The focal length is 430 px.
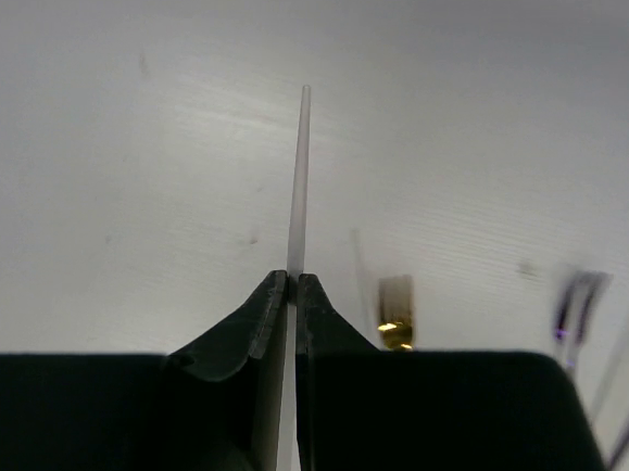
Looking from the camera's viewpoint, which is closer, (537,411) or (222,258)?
(537,411)

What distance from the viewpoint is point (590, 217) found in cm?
29.4

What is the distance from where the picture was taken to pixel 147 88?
269 millimetres

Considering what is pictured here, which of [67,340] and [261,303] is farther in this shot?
[67,340]

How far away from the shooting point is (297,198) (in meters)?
0.28

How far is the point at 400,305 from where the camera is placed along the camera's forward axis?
0.29 m

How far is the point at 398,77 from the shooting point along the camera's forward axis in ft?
0.91

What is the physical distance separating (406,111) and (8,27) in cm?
25.8

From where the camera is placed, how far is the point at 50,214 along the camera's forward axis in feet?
0.89

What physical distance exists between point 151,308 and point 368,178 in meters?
0.17

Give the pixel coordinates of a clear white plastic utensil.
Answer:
(300, 183)

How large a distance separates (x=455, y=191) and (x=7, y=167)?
0.29m

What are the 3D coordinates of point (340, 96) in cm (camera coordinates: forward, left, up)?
(27.6, -1.7, 9.1)

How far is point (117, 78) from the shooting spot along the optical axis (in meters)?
0.27

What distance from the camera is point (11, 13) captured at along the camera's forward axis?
260mm

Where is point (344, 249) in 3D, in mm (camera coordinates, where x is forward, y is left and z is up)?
(286, -20, -9)

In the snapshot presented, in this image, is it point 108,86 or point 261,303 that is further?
point 108,86

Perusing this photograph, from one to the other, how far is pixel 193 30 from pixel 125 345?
212 millimetres
